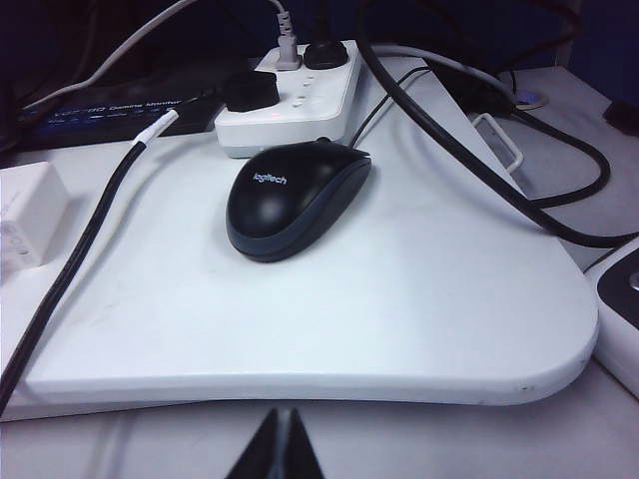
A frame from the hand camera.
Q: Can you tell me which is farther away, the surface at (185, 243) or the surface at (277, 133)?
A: The surface at (277, 133).
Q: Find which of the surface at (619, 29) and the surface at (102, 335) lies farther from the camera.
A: The surface at (619, 29).
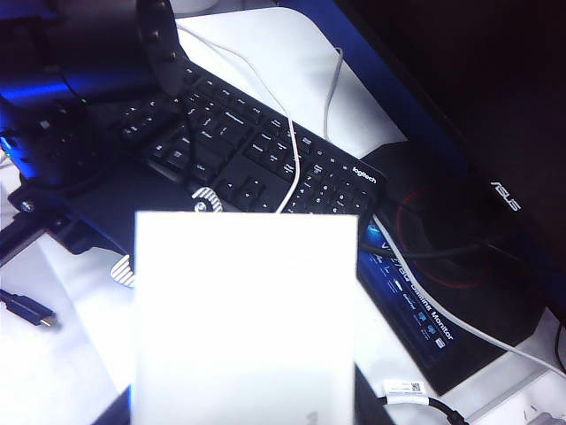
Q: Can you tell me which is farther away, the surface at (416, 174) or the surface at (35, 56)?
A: The surface at (416, 174).
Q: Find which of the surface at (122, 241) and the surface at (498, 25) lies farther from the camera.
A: The surface at (498, 25).
